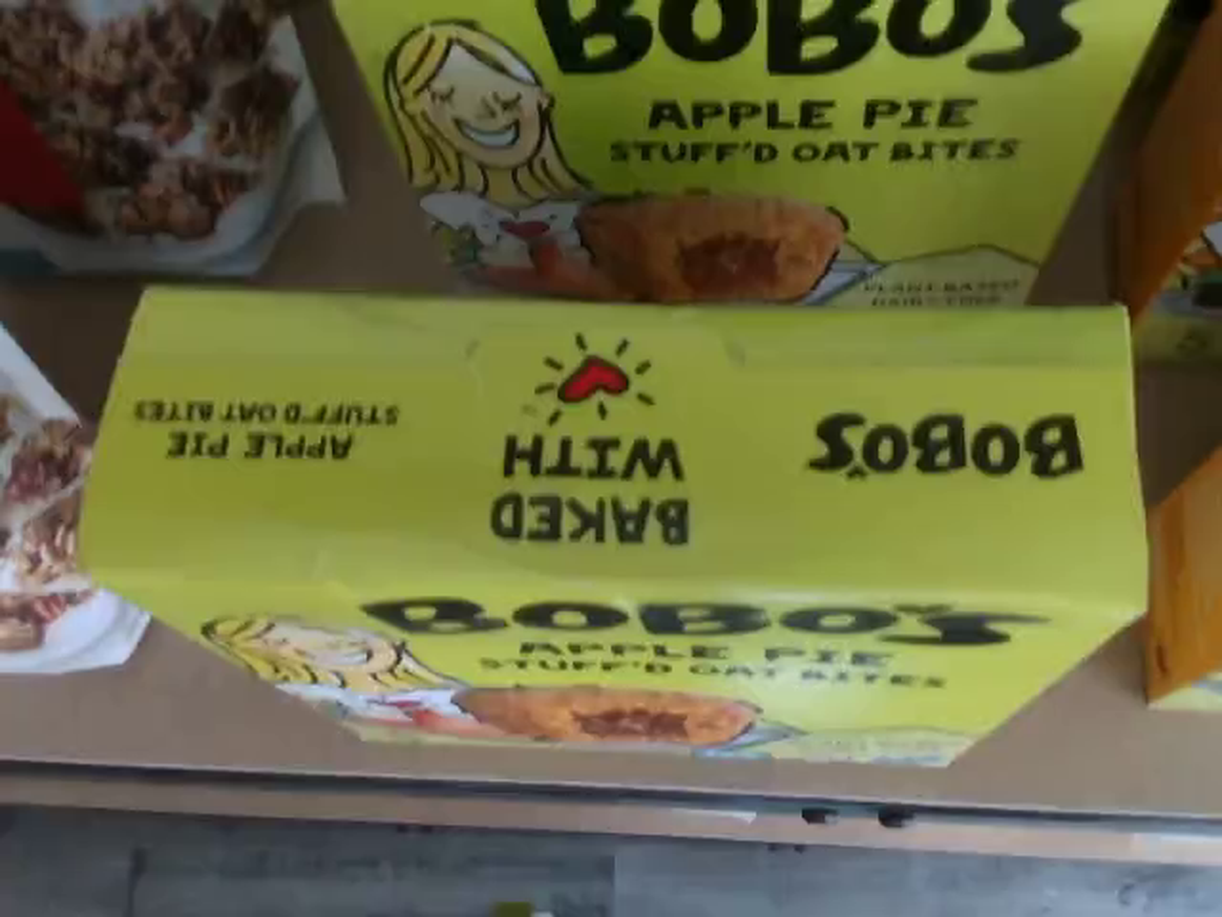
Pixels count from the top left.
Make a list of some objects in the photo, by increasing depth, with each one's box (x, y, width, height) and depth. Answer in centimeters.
1. orange box: [1146, 449, 76, 262], 27.1 cm
2. orange box: [1117, 2, 105, 359], 28.5 cm
3. white granola package: [0, 329, 149, 345], 29.1 cm
4. white granola package: [0, 0, 344, 275], 30.4 cm

